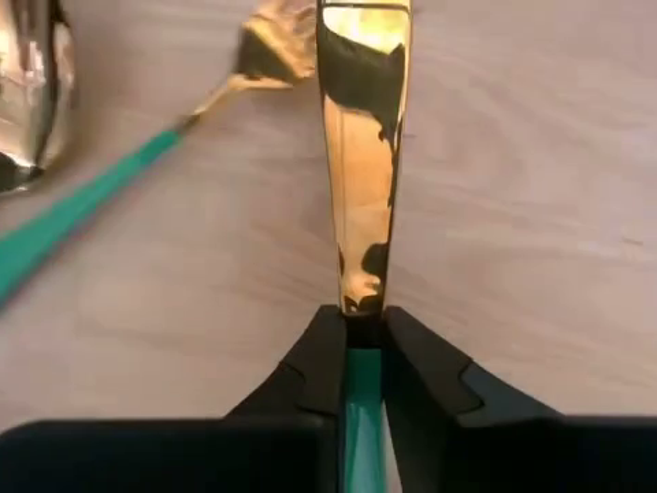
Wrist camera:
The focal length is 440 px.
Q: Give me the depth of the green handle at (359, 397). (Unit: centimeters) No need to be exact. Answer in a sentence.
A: The distance between the lens and the green handle at (359, 397) is 9cm.
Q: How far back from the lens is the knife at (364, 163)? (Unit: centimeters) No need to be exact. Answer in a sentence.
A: The knife at (364, 163) is at a depth of 9cm.
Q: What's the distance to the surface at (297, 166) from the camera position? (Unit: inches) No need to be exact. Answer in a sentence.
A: The surface at (297, 166) sits 5in from the camera.
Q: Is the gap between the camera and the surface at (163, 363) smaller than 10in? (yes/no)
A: Yes
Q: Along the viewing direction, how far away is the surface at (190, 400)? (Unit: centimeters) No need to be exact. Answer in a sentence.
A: Looking through the camera, the surface at (190, 400) is about 14cm away.
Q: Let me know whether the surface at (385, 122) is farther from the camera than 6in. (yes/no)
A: No
